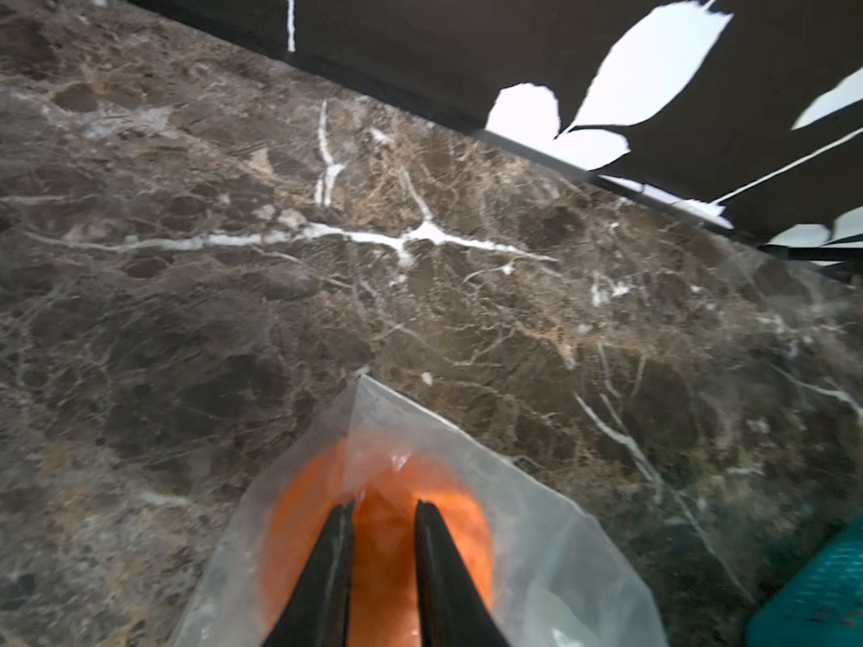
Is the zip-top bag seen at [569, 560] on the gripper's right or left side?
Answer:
Right
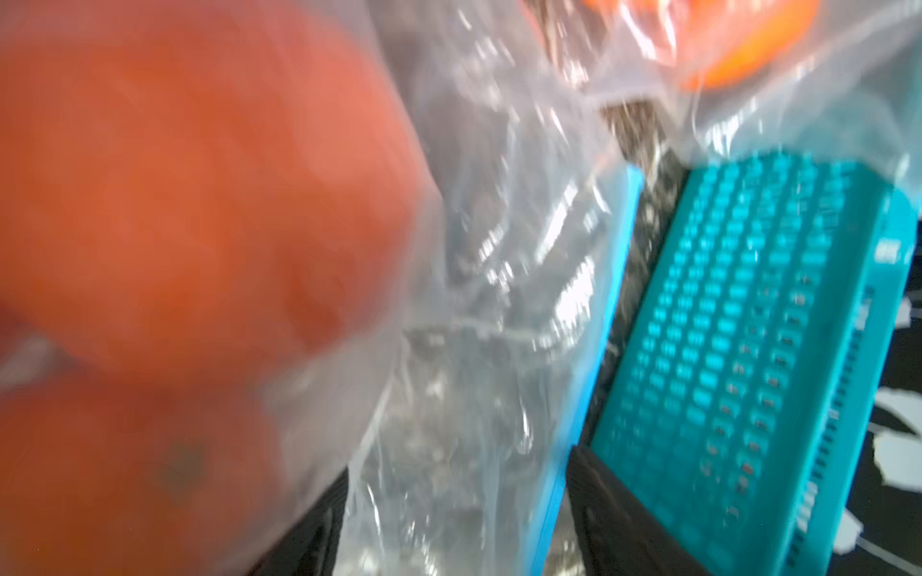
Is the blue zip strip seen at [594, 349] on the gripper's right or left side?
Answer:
Right
